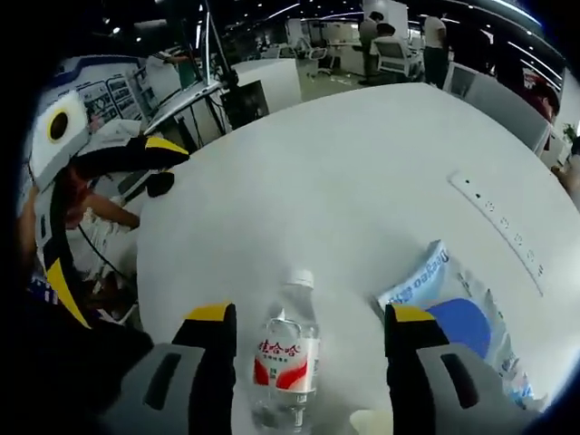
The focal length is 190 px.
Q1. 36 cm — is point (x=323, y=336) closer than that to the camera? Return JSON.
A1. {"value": true}

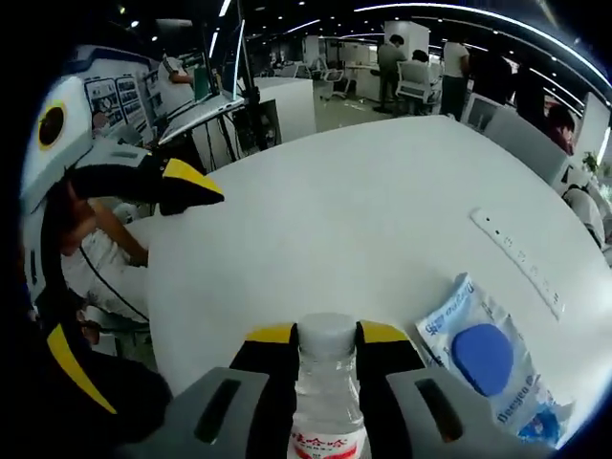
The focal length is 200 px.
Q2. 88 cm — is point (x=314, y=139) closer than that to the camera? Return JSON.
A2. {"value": true}

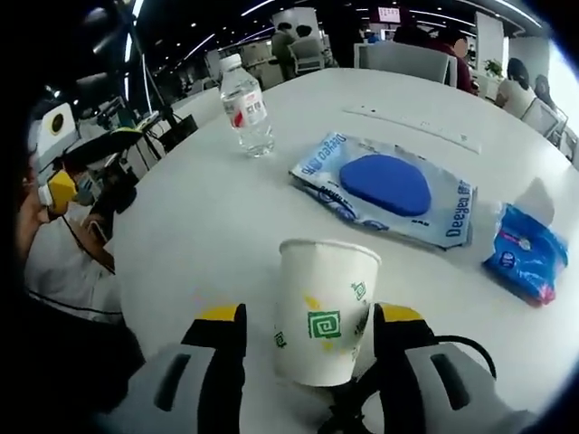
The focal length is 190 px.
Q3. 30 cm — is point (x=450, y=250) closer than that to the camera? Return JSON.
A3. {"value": true}

